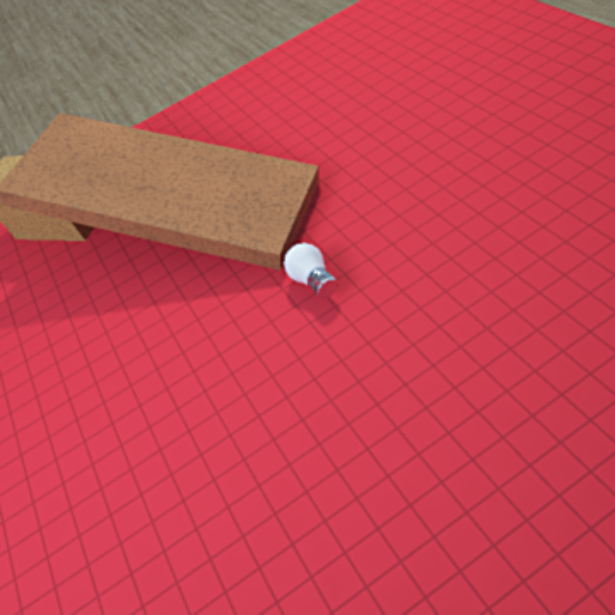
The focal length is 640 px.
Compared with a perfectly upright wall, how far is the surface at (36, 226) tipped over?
About 0 degrees.
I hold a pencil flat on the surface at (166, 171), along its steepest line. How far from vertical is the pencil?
About 74 degrees.
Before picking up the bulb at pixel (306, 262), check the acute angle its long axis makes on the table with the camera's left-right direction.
About 60 degrees.
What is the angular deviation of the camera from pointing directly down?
About 43 degrees.
